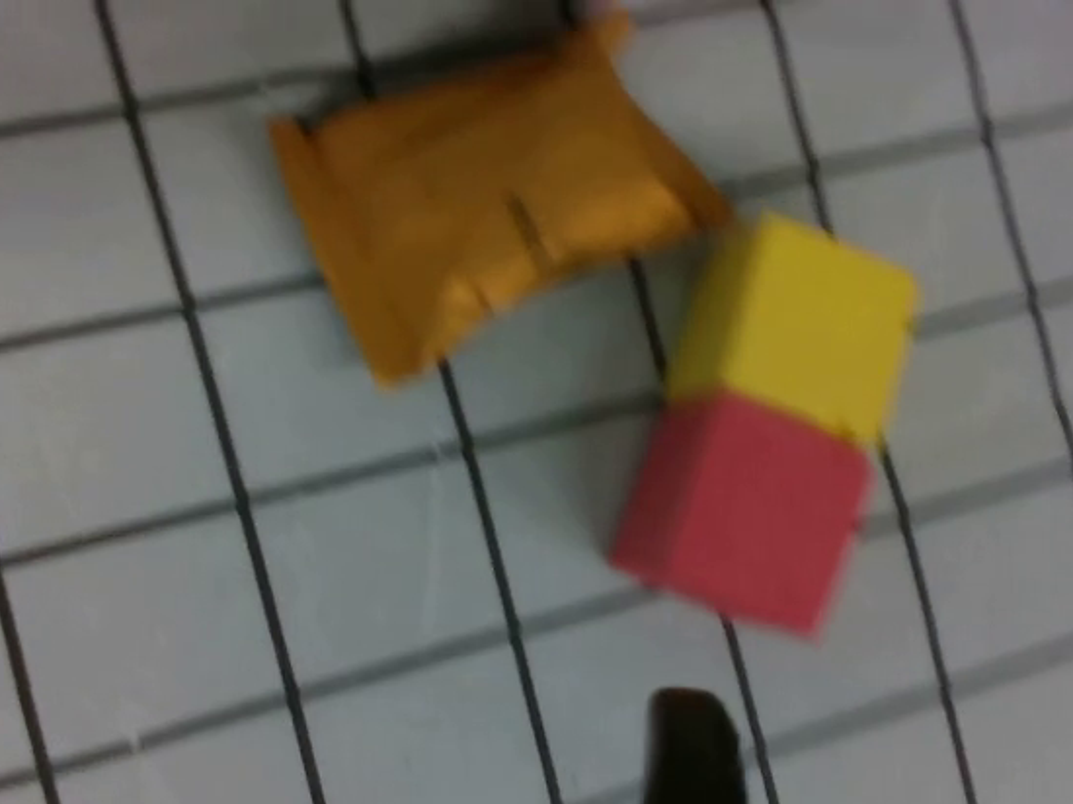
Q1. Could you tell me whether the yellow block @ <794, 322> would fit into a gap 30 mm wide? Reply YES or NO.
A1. NO

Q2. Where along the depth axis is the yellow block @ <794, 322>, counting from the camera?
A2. Approximately 240 mm

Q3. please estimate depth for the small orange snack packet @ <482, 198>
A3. Approximately 247 mm

